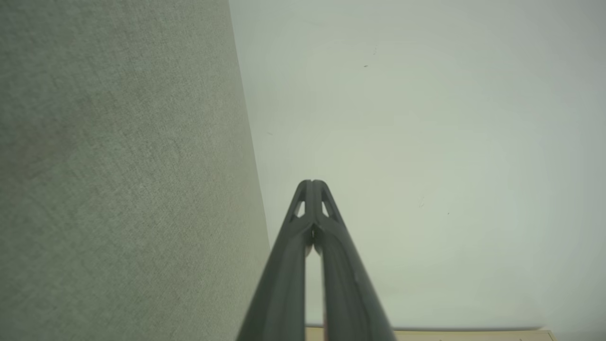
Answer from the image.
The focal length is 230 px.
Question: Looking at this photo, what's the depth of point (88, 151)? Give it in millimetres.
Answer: 122mm

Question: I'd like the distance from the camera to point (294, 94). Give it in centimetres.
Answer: 51.5cm

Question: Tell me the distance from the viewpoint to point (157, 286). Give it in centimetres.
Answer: 18.2cm

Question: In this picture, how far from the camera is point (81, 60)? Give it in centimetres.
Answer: 11.5cm

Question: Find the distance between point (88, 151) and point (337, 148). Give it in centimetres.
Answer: 49.3cm

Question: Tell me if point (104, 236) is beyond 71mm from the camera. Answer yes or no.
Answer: yes

